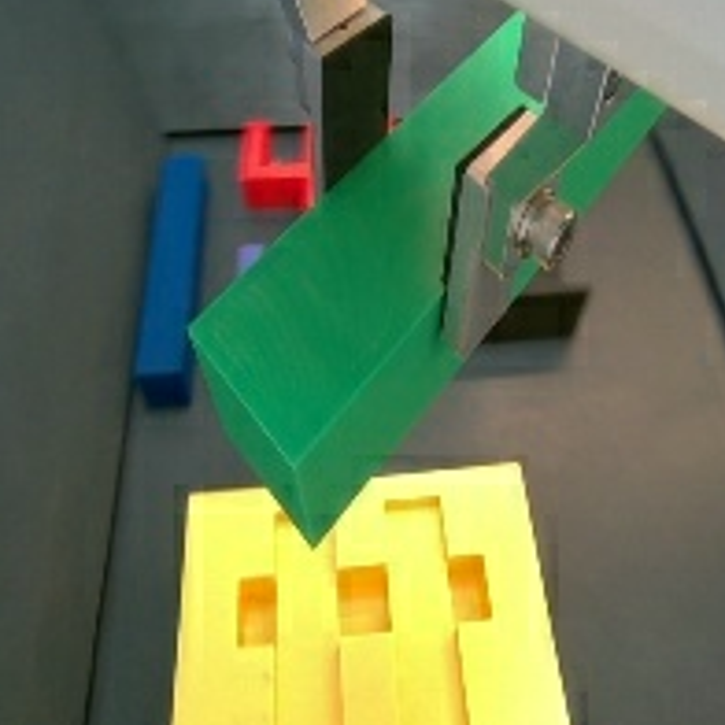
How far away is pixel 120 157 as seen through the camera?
1.858ft

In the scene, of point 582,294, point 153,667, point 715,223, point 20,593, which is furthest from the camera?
point 715,223

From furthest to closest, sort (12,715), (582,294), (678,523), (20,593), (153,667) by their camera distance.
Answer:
(582,294)
(678,523)
(153,667)
(20,593)
(12,715)

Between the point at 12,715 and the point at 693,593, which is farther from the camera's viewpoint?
the point at 693,593

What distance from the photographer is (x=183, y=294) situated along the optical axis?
494 mm

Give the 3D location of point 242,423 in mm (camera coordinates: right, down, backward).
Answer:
(-30, 12, -146)

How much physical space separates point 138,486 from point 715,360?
49.9 centimetres

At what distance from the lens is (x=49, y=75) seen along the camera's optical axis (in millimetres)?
529

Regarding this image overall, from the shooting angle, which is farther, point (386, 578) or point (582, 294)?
point (582, 294)

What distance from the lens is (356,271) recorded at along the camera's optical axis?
15.1 centimetres

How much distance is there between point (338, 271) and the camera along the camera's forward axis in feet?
0.494

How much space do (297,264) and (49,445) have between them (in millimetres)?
344

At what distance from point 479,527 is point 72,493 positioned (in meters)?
0.289

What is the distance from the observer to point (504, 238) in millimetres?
119

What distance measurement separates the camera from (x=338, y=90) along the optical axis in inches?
5.87

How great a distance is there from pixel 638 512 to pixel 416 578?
0.632 ft

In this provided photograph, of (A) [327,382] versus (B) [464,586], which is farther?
(B) [464,586]

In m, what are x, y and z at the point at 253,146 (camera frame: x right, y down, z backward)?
(-0.110, -0.165, -0.590)

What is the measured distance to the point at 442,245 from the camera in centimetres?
15.4

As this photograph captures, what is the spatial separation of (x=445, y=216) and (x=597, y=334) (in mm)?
409

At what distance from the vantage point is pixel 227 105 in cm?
63.6

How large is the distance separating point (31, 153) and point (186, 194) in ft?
0.422

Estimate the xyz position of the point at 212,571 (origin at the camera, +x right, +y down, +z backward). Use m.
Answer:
(-0.096, 0.100, -0.370)
